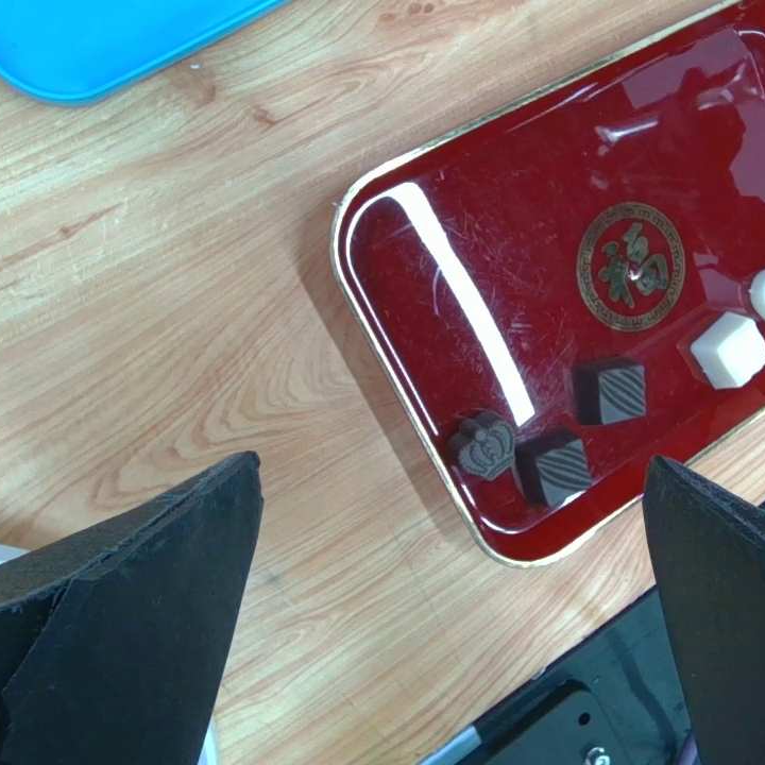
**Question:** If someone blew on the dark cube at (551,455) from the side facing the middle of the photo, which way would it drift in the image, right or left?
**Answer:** right

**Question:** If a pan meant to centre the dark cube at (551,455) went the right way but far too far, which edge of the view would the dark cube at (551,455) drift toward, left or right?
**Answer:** left

